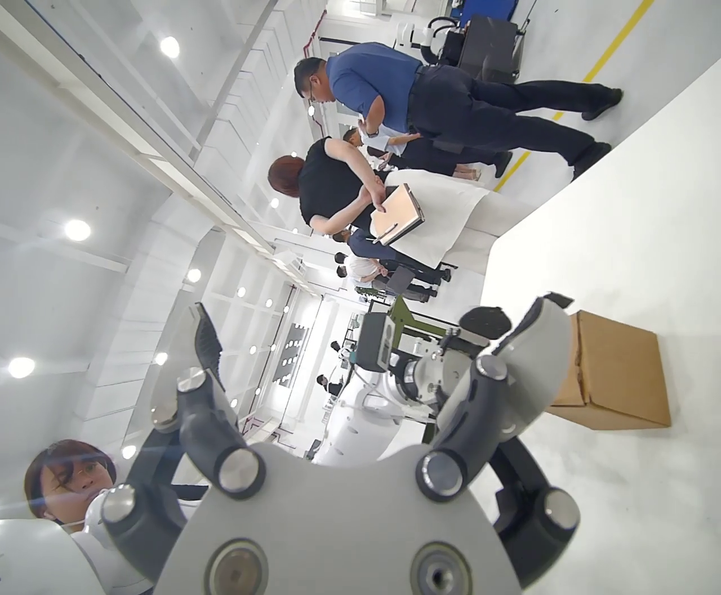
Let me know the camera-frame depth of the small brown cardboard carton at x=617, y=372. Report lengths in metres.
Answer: 0.19 m
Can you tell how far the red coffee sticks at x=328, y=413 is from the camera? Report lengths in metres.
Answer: I can't see the red coffee sticks here.
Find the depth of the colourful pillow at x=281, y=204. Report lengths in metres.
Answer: I'd need a view that shows the colourful pillow, and this one doesn't.
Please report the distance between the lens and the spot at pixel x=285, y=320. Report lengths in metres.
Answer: 6.65 m
